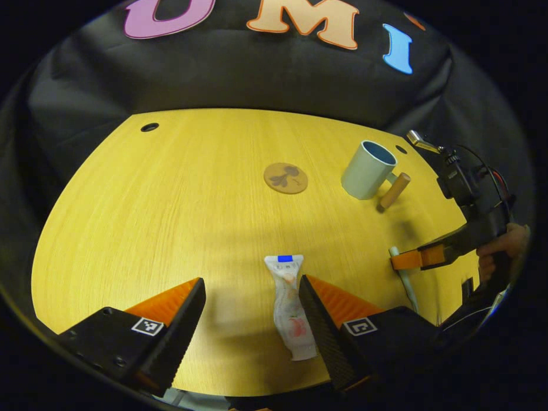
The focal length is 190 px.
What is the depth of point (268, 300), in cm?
19.4
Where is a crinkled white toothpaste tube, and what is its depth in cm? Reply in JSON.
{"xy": [288, 305], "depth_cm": 17.1}
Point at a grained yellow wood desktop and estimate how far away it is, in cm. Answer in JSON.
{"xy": [160, 223], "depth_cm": 24.6}
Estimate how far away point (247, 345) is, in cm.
15.4
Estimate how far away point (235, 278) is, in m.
0.21
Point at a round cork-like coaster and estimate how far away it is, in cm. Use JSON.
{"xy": [285, 178], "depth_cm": 33.1}
